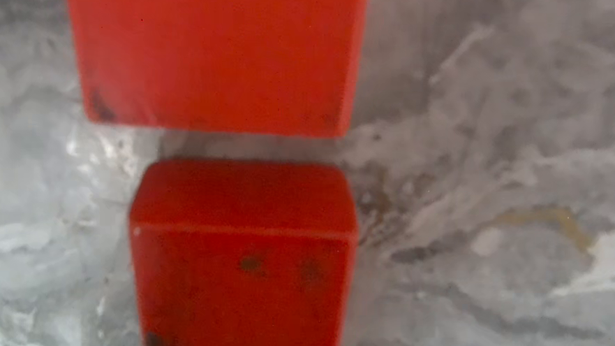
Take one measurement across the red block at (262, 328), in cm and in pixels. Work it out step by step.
Real span ~ 2.8 cm
Endpoints: (141, 324), (339, 332)
Apparent span = sqrt((339 - 141)**2 + (332 - 324)**2) = 198 px
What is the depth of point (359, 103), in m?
0.065
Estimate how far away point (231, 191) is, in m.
0.064
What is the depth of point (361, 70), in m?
0.062
